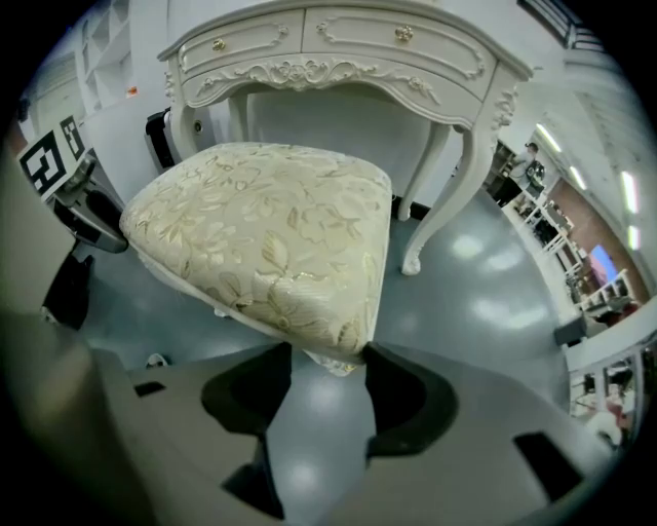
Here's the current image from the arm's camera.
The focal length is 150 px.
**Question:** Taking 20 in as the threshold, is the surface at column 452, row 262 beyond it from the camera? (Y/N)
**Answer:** Y.

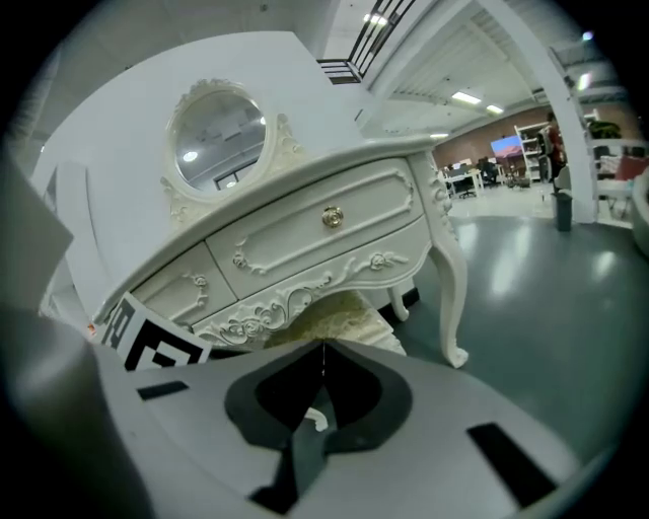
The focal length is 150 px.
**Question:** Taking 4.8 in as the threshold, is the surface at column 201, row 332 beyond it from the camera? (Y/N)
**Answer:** Y.

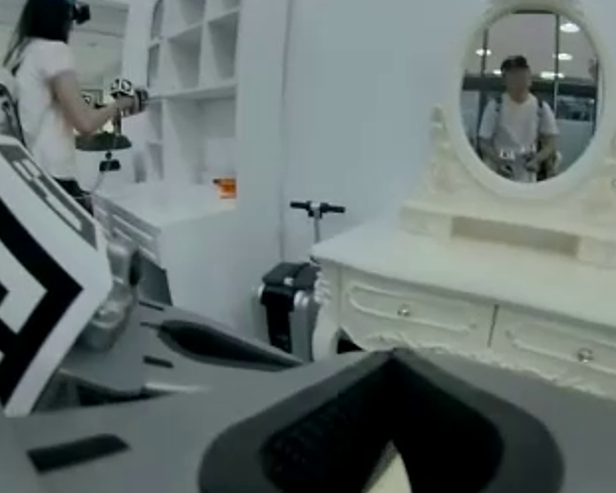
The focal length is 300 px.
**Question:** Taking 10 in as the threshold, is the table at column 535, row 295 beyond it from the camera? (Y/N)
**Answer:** Y.

